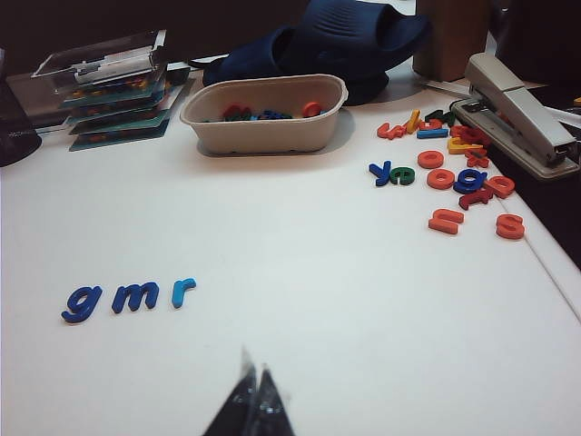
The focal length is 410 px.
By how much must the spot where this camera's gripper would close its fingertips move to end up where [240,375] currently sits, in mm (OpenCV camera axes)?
(-27, 65, 171)

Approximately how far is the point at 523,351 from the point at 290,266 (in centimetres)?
17.0

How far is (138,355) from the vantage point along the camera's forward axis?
11.43 inches

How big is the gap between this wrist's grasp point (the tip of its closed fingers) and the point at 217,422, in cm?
15.9

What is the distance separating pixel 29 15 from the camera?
0.631 m

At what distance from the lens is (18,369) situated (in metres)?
0.296

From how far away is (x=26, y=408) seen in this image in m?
0.270

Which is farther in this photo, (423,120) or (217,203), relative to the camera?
(423,120)

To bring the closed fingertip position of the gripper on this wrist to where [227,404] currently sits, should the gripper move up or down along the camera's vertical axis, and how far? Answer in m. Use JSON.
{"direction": "down", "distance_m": 0.076}

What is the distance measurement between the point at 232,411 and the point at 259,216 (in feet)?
1.025

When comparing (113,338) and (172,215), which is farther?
(172,215)

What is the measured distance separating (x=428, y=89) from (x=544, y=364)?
38.6cm

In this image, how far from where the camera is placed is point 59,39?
0.658 m

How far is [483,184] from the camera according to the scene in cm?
37.2

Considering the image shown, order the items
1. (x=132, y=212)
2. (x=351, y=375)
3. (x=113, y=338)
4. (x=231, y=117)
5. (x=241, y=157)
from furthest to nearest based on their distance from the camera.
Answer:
1. (x=231, y=117)
2. (x=241, y=157)
3. (x=132, y=212)
4. (x=113, y=338)
5. (x=351, y=375)

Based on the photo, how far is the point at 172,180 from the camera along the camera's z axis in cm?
46.0

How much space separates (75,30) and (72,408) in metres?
0.599

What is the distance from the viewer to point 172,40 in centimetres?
66.5

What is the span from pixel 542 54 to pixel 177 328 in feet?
1.660

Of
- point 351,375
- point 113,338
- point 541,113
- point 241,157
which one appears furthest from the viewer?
point 241,157

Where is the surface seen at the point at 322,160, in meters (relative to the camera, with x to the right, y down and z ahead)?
(0.029, -0.061, 0.447)

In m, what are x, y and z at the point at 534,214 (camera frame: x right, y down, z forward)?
(0.195, -0.002, 0.340)

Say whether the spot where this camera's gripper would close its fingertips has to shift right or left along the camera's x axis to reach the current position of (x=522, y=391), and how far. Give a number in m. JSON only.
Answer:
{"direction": "right", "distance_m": 0.137}

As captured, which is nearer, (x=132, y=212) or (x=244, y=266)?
(x=244, y=266)

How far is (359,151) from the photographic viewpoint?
0.450 meters

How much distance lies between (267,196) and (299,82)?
0.172m

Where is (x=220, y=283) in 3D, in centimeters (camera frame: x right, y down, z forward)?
(-6.1, 5.4, 33.2)
